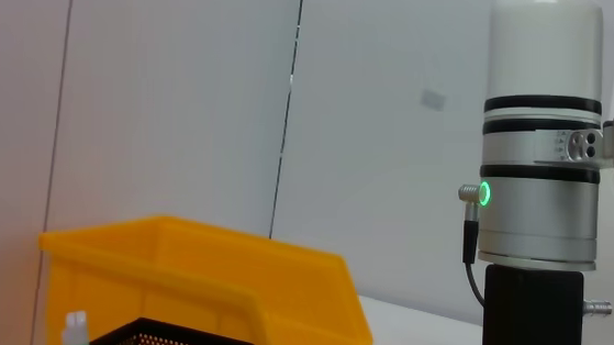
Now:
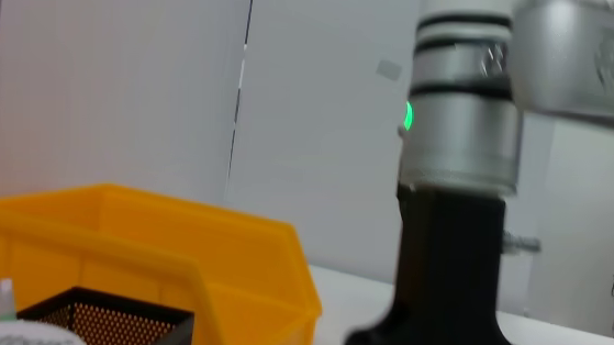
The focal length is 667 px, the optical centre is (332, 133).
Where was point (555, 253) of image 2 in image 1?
[604, 281]
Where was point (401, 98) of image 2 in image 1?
[445, 127]
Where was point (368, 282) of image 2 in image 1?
[415, 313]
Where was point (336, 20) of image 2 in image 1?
[380, 51]
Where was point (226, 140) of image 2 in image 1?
[273, 170]
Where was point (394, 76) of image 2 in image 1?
[438, 105]
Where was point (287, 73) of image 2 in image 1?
[332, 103]
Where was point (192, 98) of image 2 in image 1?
[241, 130]
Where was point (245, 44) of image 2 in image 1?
[291, 75]
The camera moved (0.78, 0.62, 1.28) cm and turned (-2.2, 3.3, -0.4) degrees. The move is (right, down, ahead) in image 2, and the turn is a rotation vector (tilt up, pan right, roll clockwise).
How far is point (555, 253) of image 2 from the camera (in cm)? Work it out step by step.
In image 1: (604, 281)
Lens distortion: small
Corrected for the turn = (604, 281) rotated by (2.2, -3.3, 0.4) degrees = (557, 253)
Shift in x = 557 - 555 = 2 px, too small to triangulate
Estimated depth ≈ 259.2 cm
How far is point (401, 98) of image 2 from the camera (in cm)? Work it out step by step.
In image 1: (445, 127)
Lens distortion: small
Corrected for the turn = (445, 127) rotated by (2.2, -3.3, 0.4) degrees = (406, 102)
Shift in x = 406 - 401 = 5 px, too small to triangulate
Estimated depth ≈ 83.9 cm
